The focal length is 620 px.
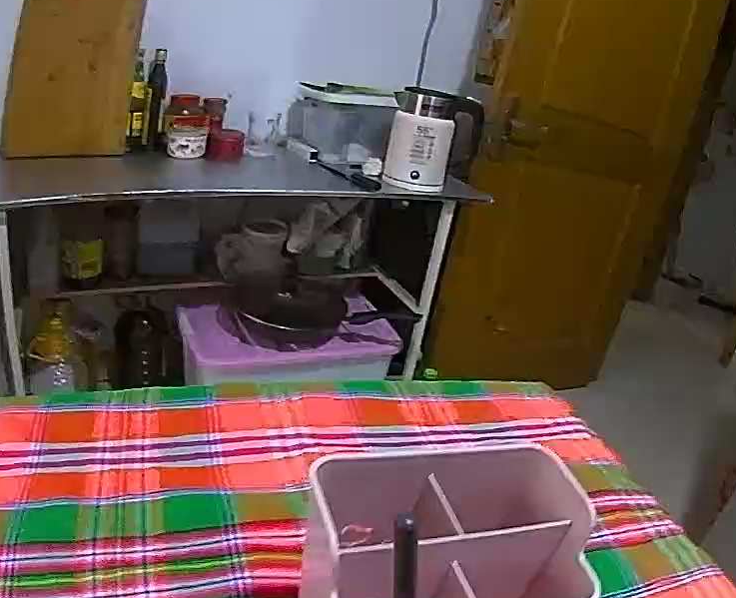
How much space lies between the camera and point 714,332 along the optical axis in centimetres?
325.5

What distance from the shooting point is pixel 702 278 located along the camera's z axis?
3668 mm

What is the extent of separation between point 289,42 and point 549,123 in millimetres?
739

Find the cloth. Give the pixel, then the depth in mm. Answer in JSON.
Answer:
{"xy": [15, 561], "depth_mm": 348}

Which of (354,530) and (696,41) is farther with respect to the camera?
(696,41)

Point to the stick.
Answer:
(404,551)

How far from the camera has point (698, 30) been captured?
1.68m

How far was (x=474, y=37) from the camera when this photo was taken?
181.4cm

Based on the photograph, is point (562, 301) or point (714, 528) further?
point (562, 301)

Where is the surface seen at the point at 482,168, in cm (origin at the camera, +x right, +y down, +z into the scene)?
(29.6, -35.7, 160.0)

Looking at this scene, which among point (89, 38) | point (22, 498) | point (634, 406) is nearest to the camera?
point (22, 498)

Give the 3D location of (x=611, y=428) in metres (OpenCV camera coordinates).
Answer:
(0.870, 0.436, 2.035)

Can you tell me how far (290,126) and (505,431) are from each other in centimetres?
128.4

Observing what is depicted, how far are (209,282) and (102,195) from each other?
1.671 ft

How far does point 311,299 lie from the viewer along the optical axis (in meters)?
1.52

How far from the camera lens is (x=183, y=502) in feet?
1.42

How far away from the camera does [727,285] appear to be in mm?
3692

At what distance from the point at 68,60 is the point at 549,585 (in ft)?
5.01

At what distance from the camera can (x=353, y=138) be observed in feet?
5.13
